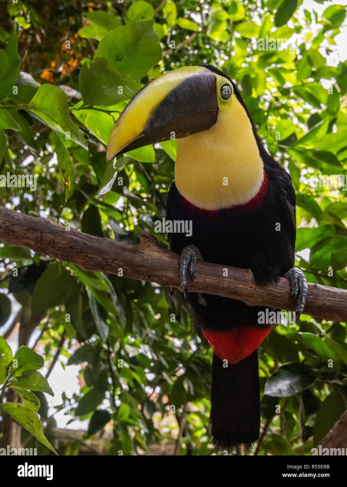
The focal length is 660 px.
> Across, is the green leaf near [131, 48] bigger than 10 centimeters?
No.
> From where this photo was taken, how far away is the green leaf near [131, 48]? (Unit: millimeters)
743 millimeters.
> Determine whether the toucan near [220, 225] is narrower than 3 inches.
No.
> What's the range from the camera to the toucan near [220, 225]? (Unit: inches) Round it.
32 inches.
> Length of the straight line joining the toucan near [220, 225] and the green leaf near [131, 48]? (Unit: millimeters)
236 millimeters.
